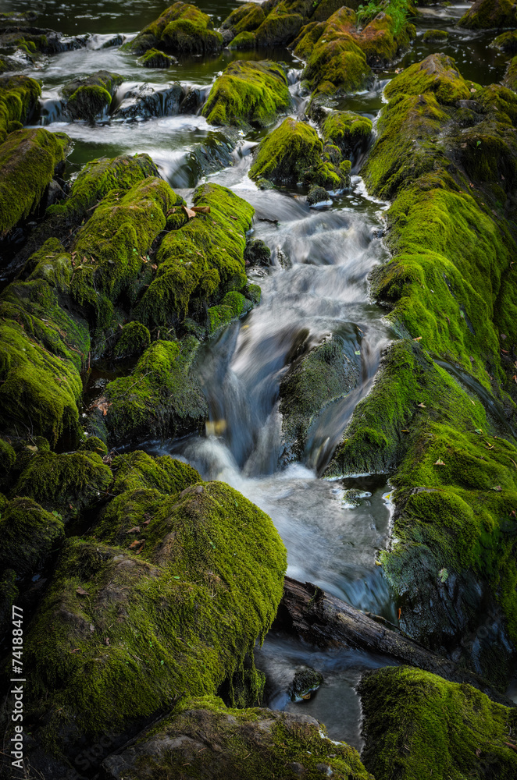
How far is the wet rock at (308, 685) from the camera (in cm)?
360.9
